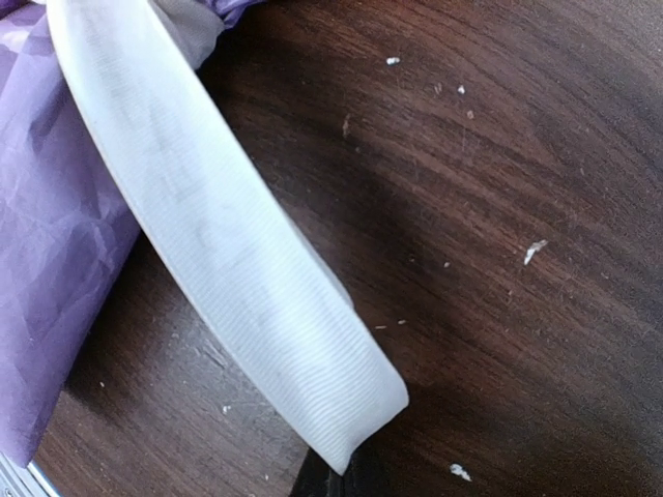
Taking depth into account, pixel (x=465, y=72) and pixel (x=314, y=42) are 46 millimetres apart.
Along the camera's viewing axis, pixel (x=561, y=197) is 82 millimetres out.
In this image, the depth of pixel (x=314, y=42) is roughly 96 millimetres.
